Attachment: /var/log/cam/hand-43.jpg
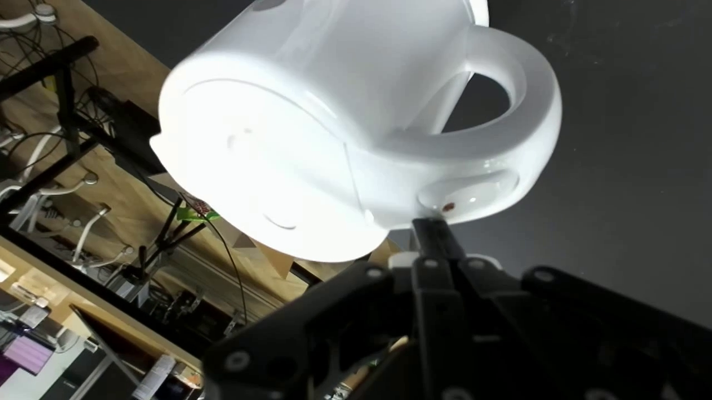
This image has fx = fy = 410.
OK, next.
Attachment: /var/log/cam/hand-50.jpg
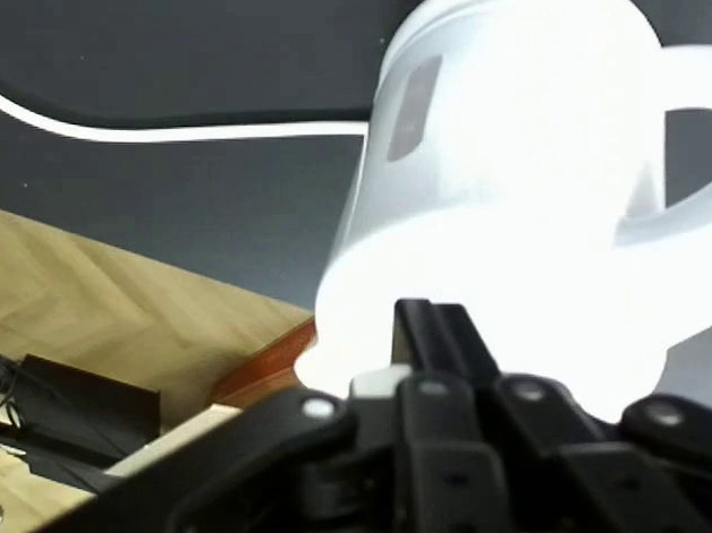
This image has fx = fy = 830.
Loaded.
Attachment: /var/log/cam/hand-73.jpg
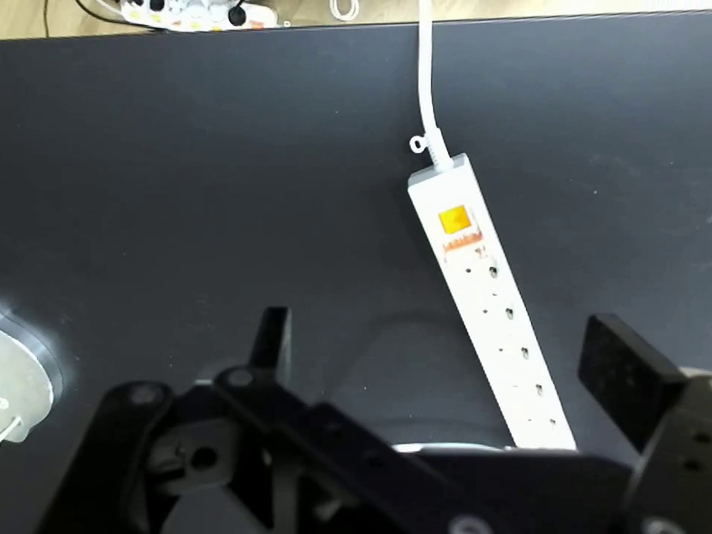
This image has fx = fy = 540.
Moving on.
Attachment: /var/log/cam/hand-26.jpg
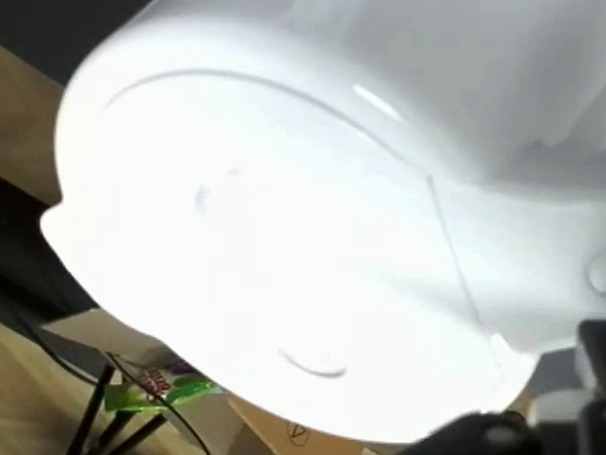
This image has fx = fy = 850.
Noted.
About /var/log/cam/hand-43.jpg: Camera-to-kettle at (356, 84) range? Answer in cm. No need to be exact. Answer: The kettle at (356, 84) sits about 16 cm away.
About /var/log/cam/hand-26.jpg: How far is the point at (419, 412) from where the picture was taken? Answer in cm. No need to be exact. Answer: About 20 cm from the camera.
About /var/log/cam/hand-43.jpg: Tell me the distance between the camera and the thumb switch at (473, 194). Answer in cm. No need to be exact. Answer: Estimated at 16 cm.
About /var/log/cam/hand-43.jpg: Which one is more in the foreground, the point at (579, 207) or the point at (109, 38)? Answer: The point at (579, 207) is nearer.
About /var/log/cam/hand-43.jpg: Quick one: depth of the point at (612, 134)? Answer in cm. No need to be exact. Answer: Somewhere near 29 cm.
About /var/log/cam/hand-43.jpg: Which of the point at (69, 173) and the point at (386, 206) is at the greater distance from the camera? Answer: Farther: the point at (69, 173)
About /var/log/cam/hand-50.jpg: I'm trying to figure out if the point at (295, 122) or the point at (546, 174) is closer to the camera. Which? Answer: Should be the point at (546, 174).
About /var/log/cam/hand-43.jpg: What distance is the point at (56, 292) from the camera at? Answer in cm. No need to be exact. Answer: Estimated at 141 cm.
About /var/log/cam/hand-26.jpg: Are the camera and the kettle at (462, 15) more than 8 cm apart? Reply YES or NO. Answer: YES
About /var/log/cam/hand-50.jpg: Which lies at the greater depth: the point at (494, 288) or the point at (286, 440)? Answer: The point at (494, 288) is the more distant one.
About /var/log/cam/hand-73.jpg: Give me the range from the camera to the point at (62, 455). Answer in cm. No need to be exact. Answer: The depth is 68 cm.
